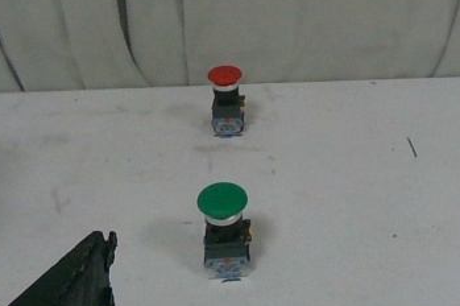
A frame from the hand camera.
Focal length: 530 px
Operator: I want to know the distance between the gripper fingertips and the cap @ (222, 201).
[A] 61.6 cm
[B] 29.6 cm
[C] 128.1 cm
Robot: [B]
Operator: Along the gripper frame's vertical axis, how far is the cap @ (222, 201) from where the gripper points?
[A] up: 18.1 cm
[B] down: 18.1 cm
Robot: [B]
